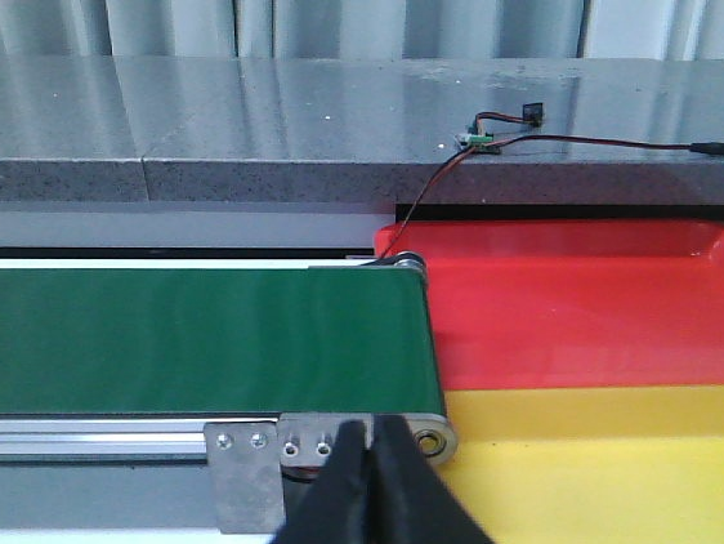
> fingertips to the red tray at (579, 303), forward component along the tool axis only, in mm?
381mm.
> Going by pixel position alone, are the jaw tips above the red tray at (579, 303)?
No.
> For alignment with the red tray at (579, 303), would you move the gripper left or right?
Right.
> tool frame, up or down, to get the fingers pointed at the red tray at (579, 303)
Down.
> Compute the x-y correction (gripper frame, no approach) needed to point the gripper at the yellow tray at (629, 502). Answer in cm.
13.1cm right, then 14.5cm down.
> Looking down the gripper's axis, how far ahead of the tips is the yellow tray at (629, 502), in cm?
17.4cm.
